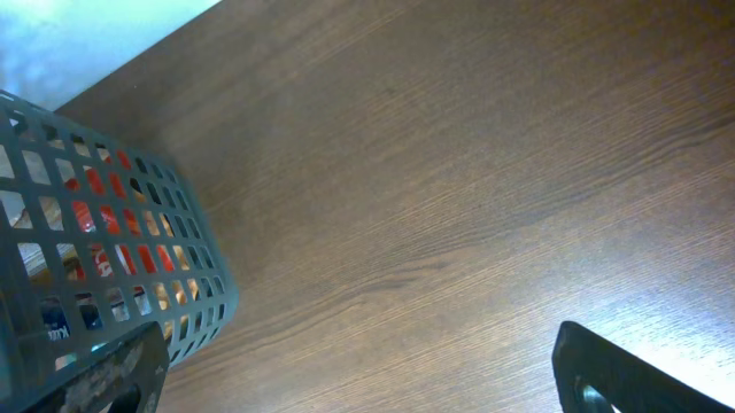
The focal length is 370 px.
Where along the depth axis is the basket near x=113, y=263, counting from the camera? Reply in plain English.
Answer: It's 270 millimeters away.
what's the side-to-side gap from the fingers to the basket near x=113, y=263
Reply in plain English.
Answer: 184 millimeters to the left, more or less.
